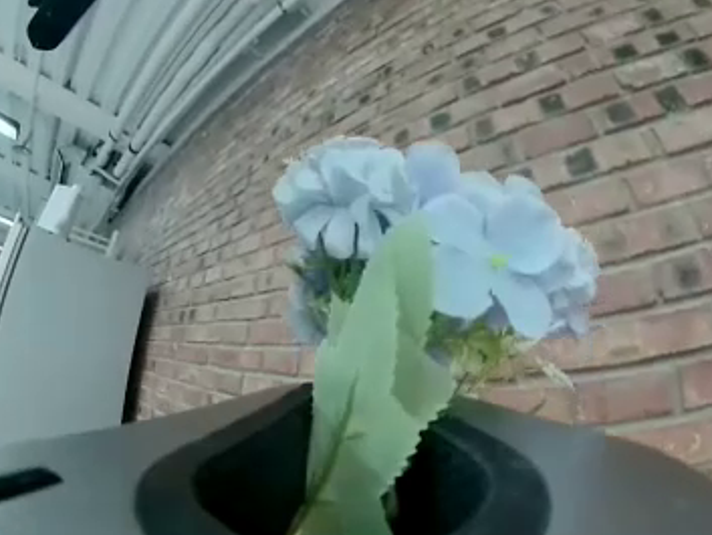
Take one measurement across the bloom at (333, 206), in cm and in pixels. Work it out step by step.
True size ~ 4.3 cm
Edges: (300, 240), (390, 150)
Size in pixels = sqrt((390 - 300)**2 + (240 - 150)**2) = 127 px
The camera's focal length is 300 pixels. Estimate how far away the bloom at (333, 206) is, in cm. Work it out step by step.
Distance = focal length * true size / size in pixels = 300 * 4.3 / 127 = 10.2 cm
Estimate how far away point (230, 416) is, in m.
0.074
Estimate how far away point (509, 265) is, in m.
0.091
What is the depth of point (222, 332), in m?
0.740
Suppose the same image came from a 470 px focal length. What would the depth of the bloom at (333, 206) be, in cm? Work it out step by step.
Distance = focal length * true size / size in pixels = 470 * 4.3 / 127 = 15.9 cm
